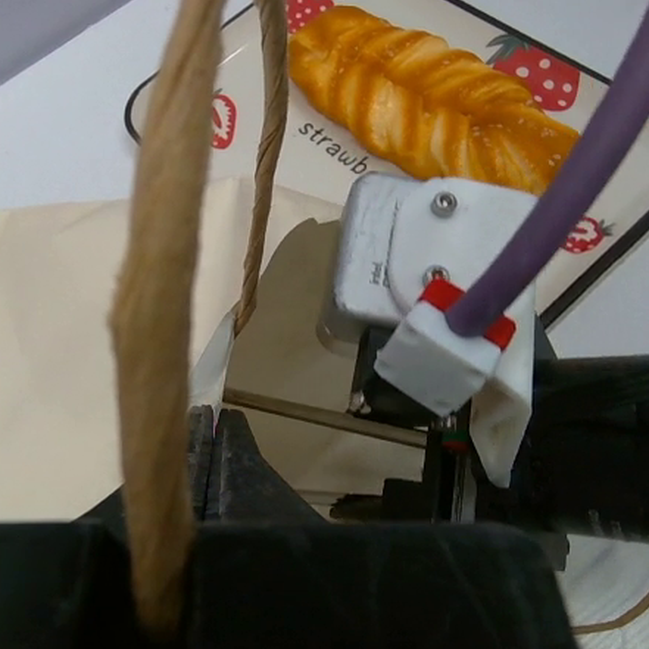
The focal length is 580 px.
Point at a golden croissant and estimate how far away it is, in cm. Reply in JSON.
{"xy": [418, 100], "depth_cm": 39.7}
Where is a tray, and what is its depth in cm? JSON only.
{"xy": [323, 159], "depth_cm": 42.7}
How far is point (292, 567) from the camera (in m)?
0.03
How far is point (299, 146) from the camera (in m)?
0.43
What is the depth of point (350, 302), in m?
0.12
